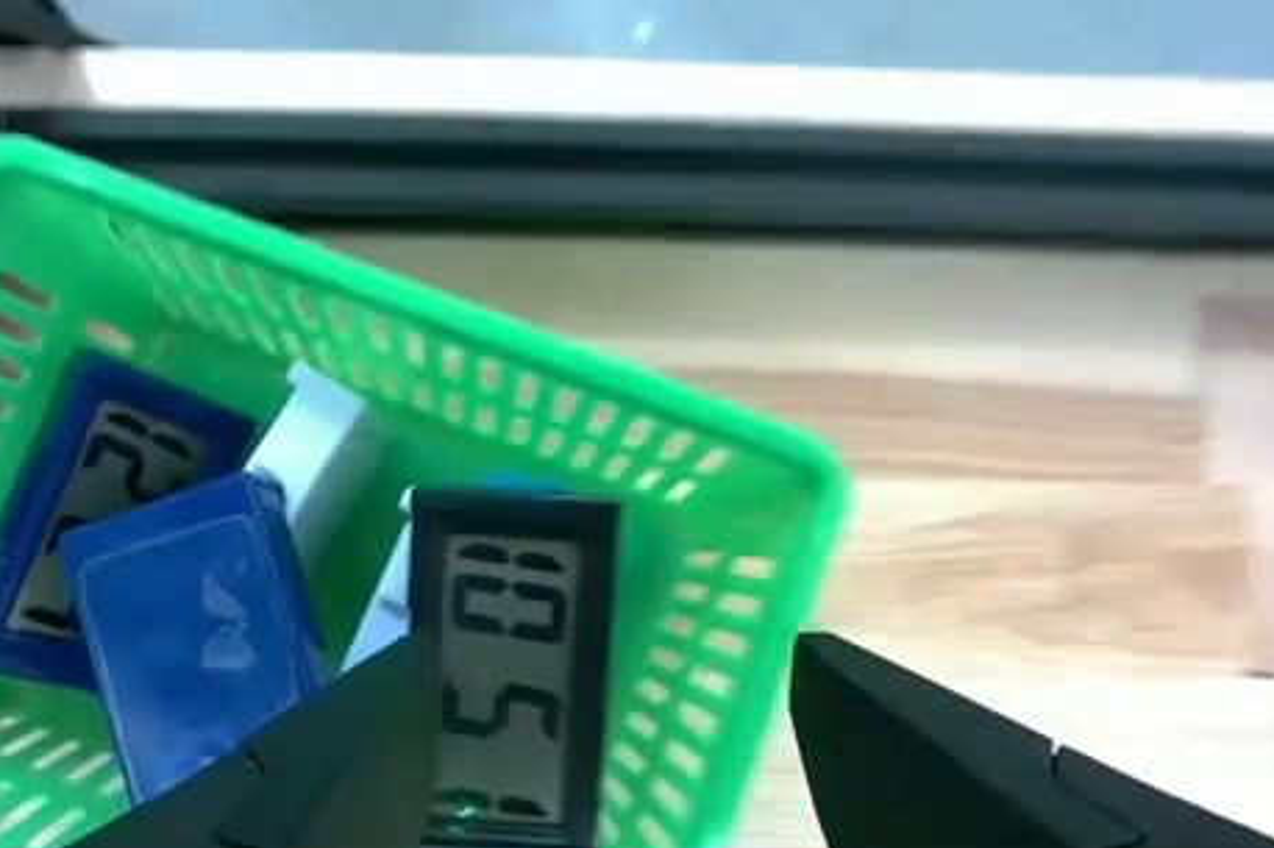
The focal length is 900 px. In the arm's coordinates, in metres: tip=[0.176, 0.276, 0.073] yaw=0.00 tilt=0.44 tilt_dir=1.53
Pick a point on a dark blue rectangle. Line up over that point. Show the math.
Dark blue rectangle: pixel (198, 626)
Where the gripper would land: (599, 646)
Gap right in the picture ≈ -0.064 m
Gap up in the picture ≈ 0.003 m
Picture right, in the arm's axes = (cos(yaw), sin(yaw)) = (cos(0.00), sin(0.00)) = (1.000, 0.000)
Picture up, in the arm's axes = (-sin(yaw), cos(yaw)) = (0.000, 1.000)
Move = gap right × picture right + gap up × picture up = -0.064 × (1.000, 0.000) + 0.003 × (0.000, 1.000) = (-0.064, 0.003) m
Goal = tip + move = (0.176, 0.276) + (-0.064, 0.003) = (0.112, 0.279) m
Length of the move = √((-0.064)² + 0.003²) = 0.064 m
Lined up already (within 0.02 m)? 0.064 ≥ 0.02, so no
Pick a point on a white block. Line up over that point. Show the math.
White block: pixel (310, 443)
Where the gripper would land: (599, 646)
Gap right in the picture ≈ -0.051 m
Gap up in the picture ≈ 0.035 m
Picture right, in the arm's axes = (cos(yaw), sin(yaw)) = (cos(0.00), sin(0.00)) = (1.000, 0.000)
Picture up, in the arm's axes = (-sin(yaw), cos(yaw)) = (0.000, 1.000)
Move = gap right × picture right + gap up × picture up = -0.051 × (1.000, 0.000) + 0.035 × (0.000, 1.000) = (-0.051, 0.035) m
Goal = tip + move = (0.176, 0.276) + (-0.051, 0.035) = (0.125, 0.311) m
Length of the move = √((-0.051)² + 0.035²) = 0.062 m
Lined up already (within 0.02 m)? 0.062 ≥ 0.02, so no
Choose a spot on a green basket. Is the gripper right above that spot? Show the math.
Green basket: pixel (758, 476)
Where the gripper would land: (599, 646)
Gap right in the picture ≈ 0.027 m
Gap up in the picture ≈ 0.028 m
Picture right, in the arm's axes = (cos(yaw), sin(yaw)) = (cos(0.00), sin(0.00)) = (1.000, 0.000)
Picture up, in the arm's axes = (-sin(yaw), cos(yaw)) = (0.000, 1.000)
Move = gap right × picture right + gap up × picture up = 0.027 × (1.000, 0.000) + 0.028 × (0.000, 1.000) = (0.027, 0.028) m
Goal = tip + move = (0.176, 0.276) + (0.027, 0.028) = (0.203, 0.304) m
Length of the move = √(0.027² + 0.028²) = 0.039 m
Lined up (within 0.02 m)? 0.039 ≥ 0.02, so no
